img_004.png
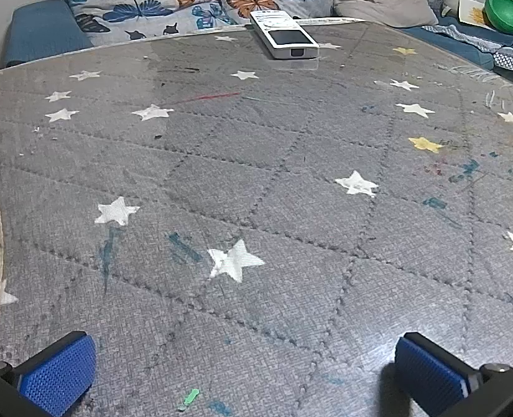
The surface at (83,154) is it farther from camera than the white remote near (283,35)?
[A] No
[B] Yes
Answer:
A
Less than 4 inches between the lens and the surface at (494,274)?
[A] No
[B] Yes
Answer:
A
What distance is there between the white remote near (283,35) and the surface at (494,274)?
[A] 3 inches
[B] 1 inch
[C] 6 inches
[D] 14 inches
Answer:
D
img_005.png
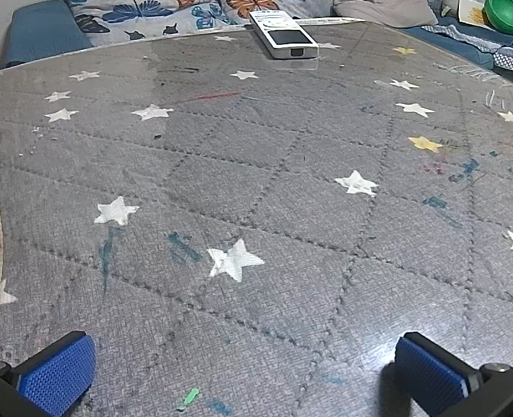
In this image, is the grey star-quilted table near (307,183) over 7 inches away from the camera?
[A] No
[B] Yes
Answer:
B
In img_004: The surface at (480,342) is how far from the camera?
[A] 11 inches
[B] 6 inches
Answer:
B
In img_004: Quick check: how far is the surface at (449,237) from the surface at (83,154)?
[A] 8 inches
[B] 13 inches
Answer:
A
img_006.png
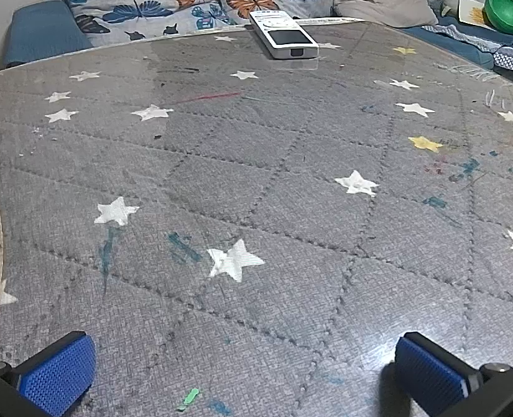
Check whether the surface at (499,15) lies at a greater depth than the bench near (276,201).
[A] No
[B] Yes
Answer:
B
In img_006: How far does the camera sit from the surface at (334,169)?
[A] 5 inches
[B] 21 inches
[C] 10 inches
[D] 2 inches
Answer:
C
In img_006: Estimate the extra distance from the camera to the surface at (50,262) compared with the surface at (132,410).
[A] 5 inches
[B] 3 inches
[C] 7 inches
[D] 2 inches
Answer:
D
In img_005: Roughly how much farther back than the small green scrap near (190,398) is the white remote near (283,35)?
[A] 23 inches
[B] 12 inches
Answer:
B
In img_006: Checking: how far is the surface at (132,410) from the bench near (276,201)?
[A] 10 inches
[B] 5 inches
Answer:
B
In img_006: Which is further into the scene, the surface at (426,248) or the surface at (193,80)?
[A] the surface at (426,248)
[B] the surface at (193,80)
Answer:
B
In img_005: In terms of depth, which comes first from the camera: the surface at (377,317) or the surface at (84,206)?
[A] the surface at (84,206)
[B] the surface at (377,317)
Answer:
B
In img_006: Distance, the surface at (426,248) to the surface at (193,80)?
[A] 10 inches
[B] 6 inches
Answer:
A
